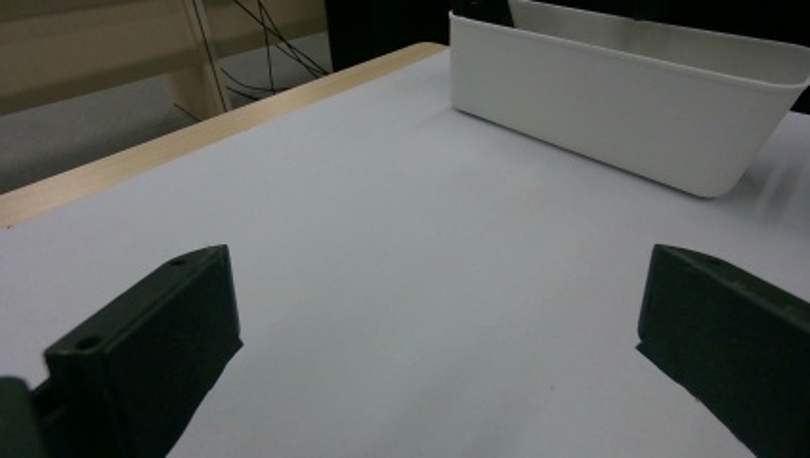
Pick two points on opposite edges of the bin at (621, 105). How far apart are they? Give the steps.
True size ≈ 25.8 cm
Edges: (452, 71), (776, 125)
Apparent size = √((776 − 452)² + (125 − 71)²) = 328 px
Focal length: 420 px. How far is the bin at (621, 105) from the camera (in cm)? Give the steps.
Distance from the camera = focal length × true size ÷ apparent size = 420 × 25.8 ÷ 328 = 33.0 cm
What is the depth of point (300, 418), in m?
0.195
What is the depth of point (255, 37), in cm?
158.2
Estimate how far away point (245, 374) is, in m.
0.212
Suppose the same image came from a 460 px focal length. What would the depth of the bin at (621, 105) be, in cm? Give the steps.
Distance from the camera = focal length × true size ÷ apparent size = 460 × 25.8 ÷ 328 = 36.2 cm
